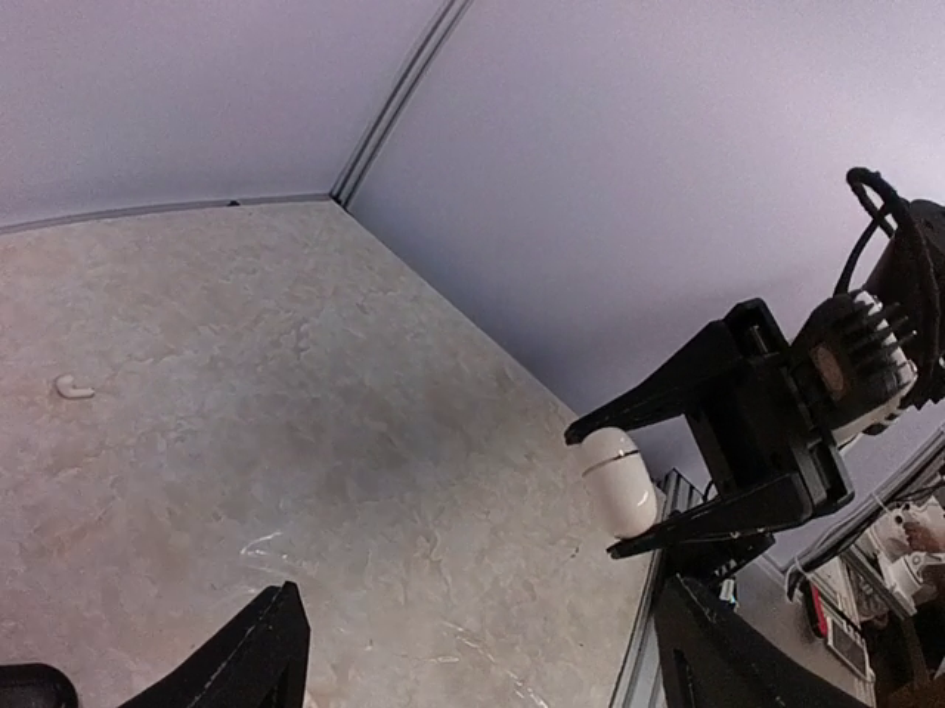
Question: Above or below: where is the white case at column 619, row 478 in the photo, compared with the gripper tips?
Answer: above

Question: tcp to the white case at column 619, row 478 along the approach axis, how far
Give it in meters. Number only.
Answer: 0.085

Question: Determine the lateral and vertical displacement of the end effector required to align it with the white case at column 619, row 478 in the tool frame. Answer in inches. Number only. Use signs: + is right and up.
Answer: (+2.1, -1.5)

